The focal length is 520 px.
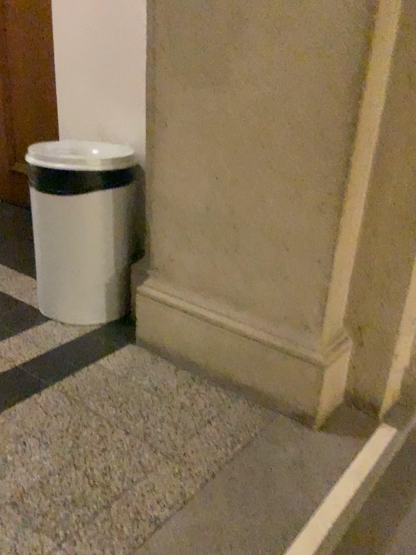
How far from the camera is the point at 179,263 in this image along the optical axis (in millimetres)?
1925

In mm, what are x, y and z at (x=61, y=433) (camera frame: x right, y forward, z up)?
(-464, 1641, -494)

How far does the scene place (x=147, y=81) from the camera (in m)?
1.95

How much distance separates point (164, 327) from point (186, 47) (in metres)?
1.00

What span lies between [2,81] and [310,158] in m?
2.92

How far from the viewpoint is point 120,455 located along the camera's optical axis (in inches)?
61.8

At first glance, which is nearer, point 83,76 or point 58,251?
point 58,251

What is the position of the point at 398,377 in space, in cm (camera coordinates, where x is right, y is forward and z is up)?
(63, 174, -33)

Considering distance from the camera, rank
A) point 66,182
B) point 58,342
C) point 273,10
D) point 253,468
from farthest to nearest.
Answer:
1. point 58,342
2. point 66,182
3. point 253,468
4. point 273,10

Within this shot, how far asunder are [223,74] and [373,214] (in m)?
0.62

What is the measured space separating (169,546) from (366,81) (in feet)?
4.19

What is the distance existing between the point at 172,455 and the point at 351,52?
1.24 m

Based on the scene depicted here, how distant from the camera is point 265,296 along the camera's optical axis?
5.68ft

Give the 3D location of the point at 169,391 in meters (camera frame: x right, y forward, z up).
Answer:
(-0.14, 1.89, -0.41)

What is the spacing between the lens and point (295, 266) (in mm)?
1633

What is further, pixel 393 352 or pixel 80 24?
pixel 80 24

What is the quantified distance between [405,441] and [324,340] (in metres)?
0.57

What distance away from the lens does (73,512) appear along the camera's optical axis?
1364mm

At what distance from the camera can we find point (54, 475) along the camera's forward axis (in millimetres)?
1476

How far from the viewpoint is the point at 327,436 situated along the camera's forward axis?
5.63 ft

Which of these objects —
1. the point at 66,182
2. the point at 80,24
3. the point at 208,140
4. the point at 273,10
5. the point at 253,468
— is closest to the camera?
the point at 273,10

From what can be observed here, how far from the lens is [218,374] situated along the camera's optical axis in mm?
1913

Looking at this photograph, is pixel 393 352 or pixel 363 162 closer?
pixel 363 162
